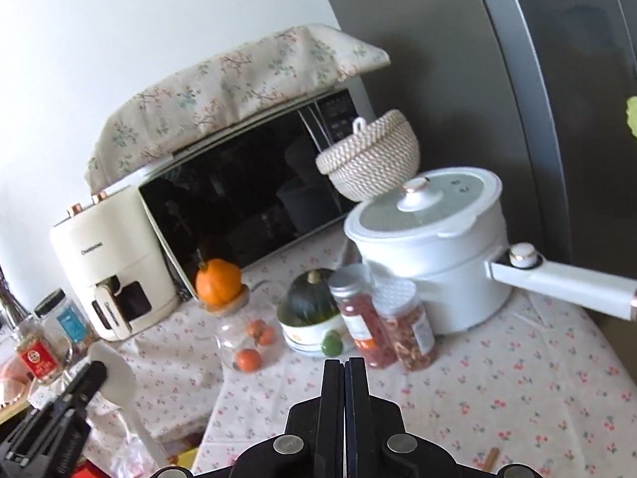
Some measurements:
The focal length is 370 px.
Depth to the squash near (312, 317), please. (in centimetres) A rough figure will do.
58 centimetres

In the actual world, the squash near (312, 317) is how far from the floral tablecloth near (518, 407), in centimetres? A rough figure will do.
33 centimetres

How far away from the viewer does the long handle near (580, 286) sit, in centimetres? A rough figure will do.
36 centimetres

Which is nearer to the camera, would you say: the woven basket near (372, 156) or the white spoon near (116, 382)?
the white spoon

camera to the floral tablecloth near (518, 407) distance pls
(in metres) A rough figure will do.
0.38 metres

